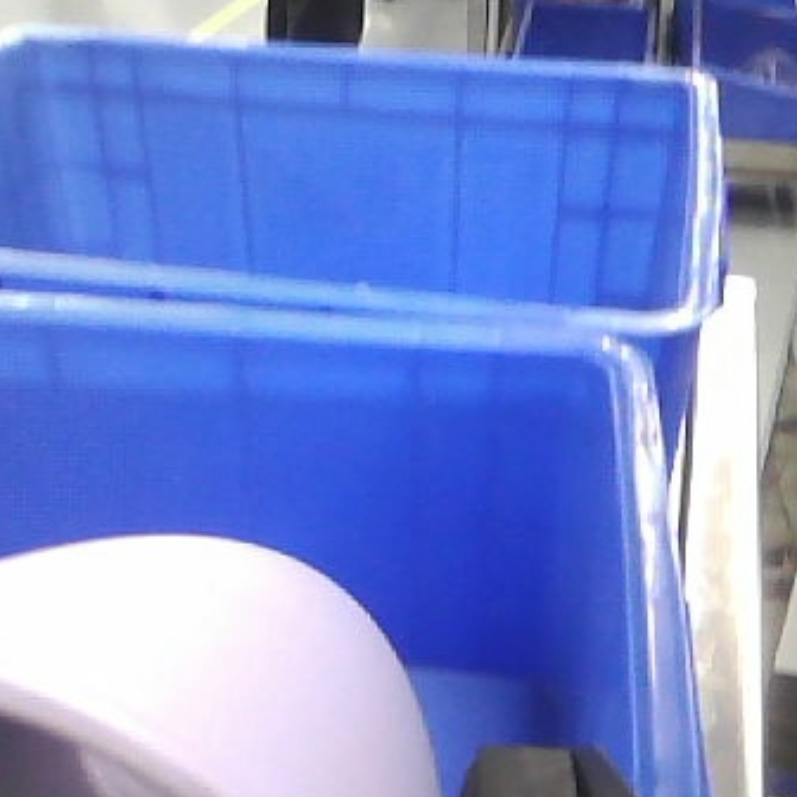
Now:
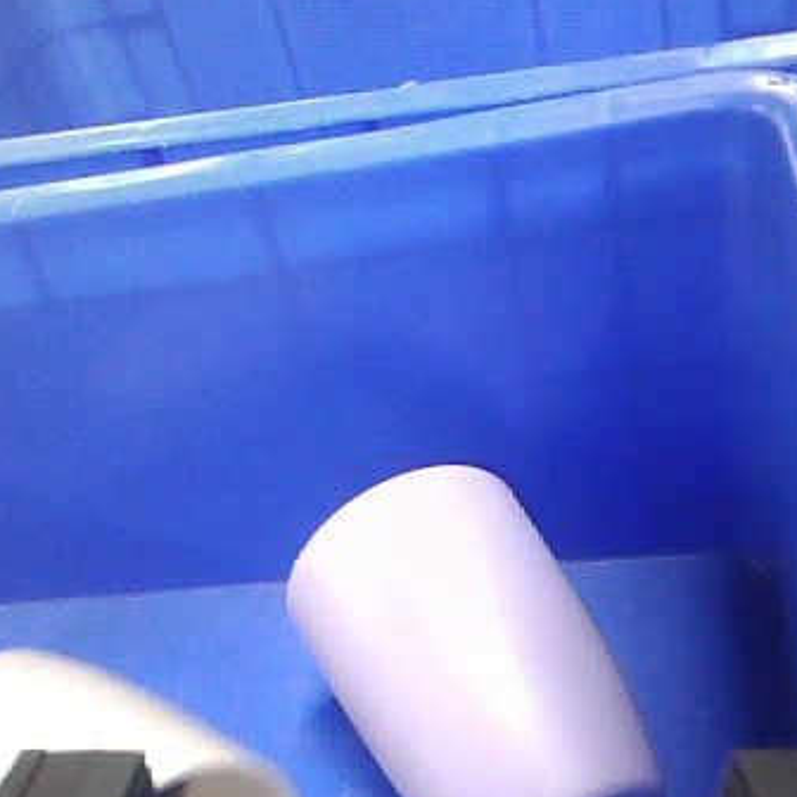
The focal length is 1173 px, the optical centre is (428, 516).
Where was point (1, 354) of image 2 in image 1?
[1, 418]
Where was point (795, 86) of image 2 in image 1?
[627, 351]
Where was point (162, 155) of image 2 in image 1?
[164, 295]
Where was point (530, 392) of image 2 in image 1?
[408, 525]
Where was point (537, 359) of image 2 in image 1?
[418, 501]
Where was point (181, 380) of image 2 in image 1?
[141, 465]
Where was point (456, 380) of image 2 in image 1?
[354, 506]
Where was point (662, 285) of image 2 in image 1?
[517, 466]
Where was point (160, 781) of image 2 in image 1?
hidden
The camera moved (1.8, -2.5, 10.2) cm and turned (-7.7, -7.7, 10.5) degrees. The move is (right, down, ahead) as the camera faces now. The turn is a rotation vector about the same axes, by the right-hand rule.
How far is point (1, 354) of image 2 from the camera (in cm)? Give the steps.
In image 1: (1, 418)
Lens distortion: small
With the camera's turn undone = (1, 418) rotated by (7.7, 7.7, -10.5) degrees = (142, 328)
Parallax in x = 142 − 1 = 141 px
Pixels from centre = 142 − 428 = -286 px
Depth = (focal length × move right − pixels from centre × move ahead) / parallax = (1173 × 1.8 − (-286) × 10.2) / 141 = (2111.4 − (-2917.2)) / 141 = 5028.6 / 141 = 35.7 cm
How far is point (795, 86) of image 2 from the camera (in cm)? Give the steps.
In image 1: (627, 351)
Lens distortion: small
With the camera's turn undone = (627, 351) rotated by (7.7, 7.7, -10.5) degrees = (751, 128)
Parallax in x = 751 − 795 = -44 px
Pixels from centre = 751 − 428 = 323 px
Depth = (focal length × move right − pixels from centre × move ahead) / parallax = (1173 × 1.8 − 323 × 10.2) / (-44) = (2111.4 − 3294.6) / (-44) = -1183.2 / (-44) = 26.9 cm
